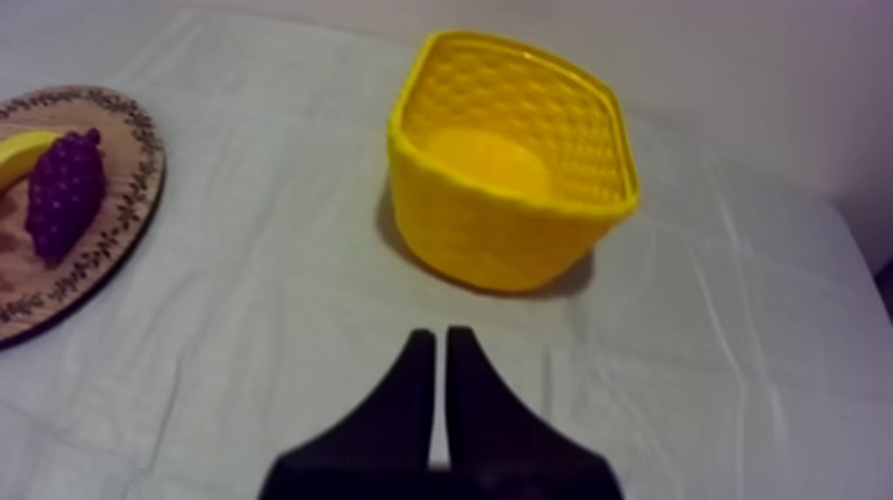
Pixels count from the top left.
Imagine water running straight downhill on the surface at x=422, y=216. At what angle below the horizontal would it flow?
About 79°.
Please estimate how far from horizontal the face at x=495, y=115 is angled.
About 81°.
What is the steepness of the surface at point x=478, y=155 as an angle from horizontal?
About 4°.
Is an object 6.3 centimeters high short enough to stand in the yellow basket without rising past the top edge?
Yes.
